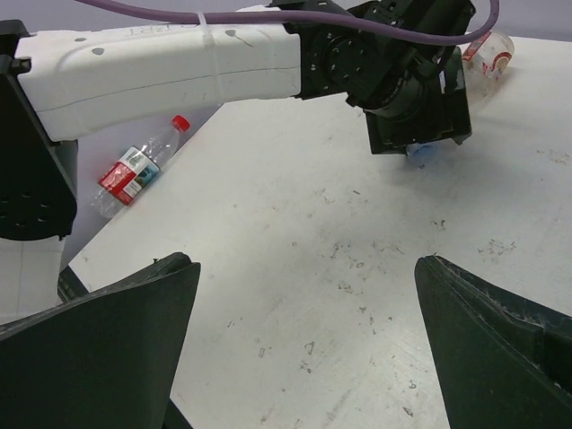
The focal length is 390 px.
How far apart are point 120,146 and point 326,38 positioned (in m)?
0.552

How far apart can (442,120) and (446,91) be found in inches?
1.23

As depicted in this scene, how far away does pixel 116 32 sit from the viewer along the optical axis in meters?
0.269

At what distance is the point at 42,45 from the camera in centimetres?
25.3

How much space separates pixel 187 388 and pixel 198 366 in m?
0.027

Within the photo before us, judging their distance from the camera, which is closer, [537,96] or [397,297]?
[397,297]

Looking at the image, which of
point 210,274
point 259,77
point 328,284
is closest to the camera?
point 259,77

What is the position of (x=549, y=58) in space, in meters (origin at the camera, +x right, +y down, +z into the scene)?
(0.371, -0.220, 0.519)

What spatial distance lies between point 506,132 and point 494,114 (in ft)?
0.124

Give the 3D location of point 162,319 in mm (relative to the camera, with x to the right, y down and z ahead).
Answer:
(-37, 31, 119)

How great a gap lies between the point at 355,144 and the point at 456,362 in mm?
501

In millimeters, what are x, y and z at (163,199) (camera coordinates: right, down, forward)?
(-211, -26, 696)

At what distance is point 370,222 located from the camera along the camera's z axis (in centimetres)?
49.3

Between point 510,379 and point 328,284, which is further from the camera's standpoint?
point 328,284

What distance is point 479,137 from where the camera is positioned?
1.624 feet

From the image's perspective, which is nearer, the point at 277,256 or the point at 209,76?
the point at 209,76

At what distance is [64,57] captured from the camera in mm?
246

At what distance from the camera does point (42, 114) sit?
0.254 meters

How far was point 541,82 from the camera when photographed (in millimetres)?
503

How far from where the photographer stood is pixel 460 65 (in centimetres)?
40.8

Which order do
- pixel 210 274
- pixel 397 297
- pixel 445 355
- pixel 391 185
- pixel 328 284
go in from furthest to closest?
pixel 210 274
pixel 391 185
pixel 328 284
pixel 397 297
pixel 445 355

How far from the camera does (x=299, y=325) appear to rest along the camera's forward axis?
45.3 centimetres

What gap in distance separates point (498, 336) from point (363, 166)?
48.2 cm
